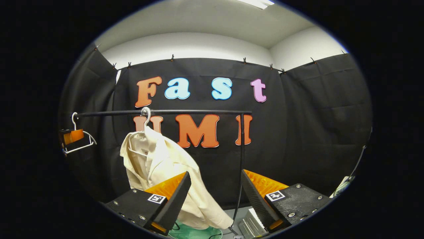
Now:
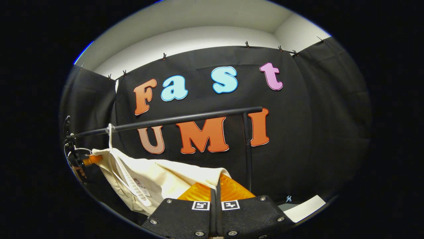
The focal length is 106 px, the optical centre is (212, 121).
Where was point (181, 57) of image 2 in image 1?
[188, 62]
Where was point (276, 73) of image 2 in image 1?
[262, 88]
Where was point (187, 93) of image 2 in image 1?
[189, 95]
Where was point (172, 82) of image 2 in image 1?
[177, 83]
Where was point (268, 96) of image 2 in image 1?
[254, 106]
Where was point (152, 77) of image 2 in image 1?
[157, 75]
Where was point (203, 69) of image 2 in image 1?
[205, 76]
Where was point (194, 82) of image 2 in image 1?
[196, 86]
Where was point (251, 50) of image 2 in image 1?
[247, 66]
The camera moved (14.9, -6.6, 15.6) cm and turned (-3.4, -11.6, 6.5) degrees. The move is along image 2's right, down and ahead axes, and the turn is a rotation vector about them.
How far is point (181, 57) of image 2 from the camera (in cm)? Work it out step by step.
Same point in image 1: (188, 62)
Lens distortion: too large to triangulate
Estimated depth ~ 82.0 cm
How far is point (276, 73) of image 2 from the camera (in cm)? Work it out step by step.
Same point in image 1: (262, 88)
Lens distortion: too large to triangulate
Estimated depth ~ 78.3 cm
